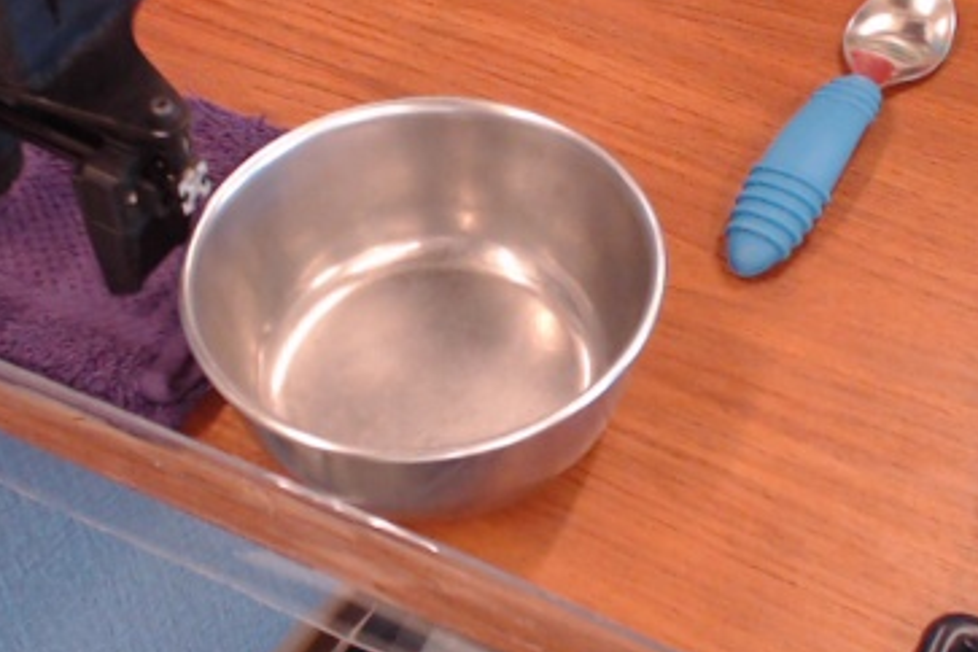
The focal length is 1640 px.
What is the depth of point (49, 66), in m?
0.387
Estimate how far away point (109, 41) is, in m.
0.395
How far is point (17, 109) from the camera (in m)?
0.406
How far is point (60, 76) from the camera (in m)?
0.387
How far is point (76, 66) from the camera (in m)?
0.390
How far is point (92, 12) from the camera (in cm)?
39.4
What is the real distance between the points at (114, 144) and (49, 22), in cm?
3.4
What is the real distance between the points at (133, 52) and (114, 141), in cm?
2.3
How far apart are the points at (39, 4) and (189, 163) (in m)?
0.050
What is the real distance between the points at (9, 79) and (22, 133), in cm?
3.1
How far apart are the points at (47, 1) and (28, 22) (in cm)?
0.7
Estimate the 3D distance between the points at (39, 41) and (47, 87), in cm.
1.1
